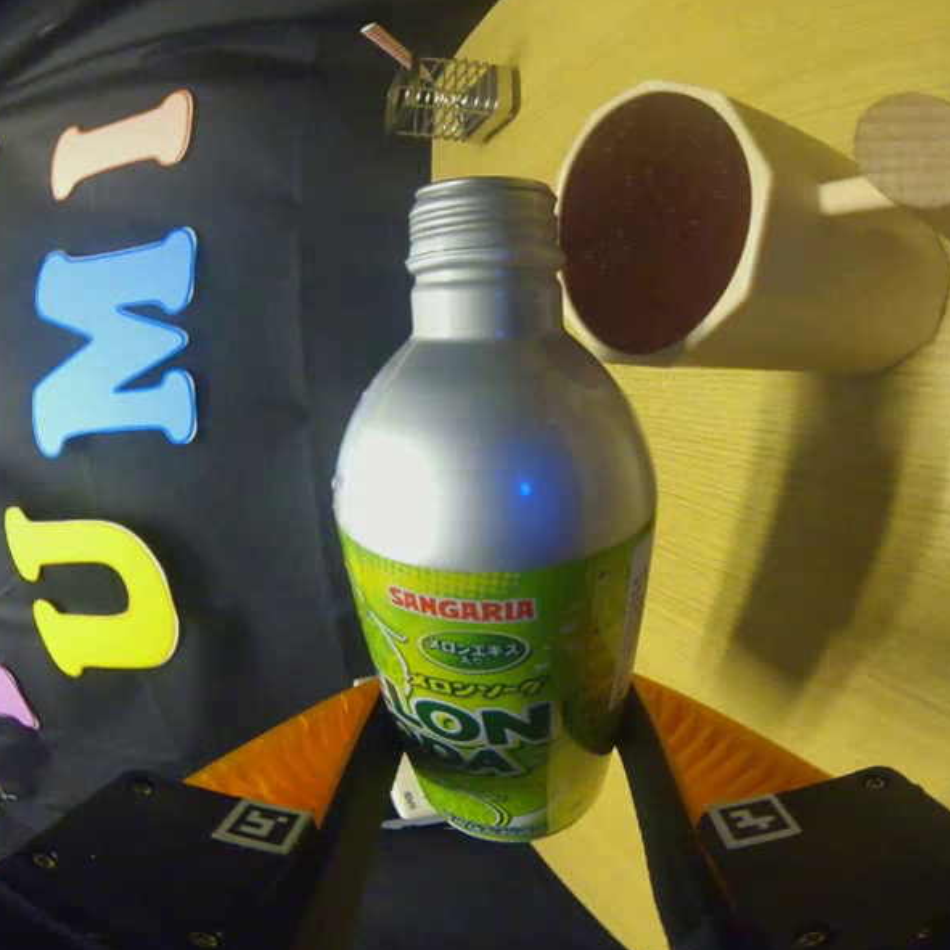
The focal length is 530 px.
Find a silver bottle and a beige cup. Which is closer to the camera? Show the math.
Silver bottle: at (491, 486), depth ≈ 8.0 cm
Beige cup: at (827, 306), depth ≈ 10.7 cm
Depths: 8.0 < 10.7
Closer: silver bottle
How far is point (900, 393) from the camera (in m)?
0.154
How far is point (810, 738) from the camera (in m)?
0.203
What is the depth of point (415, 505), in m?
0.082
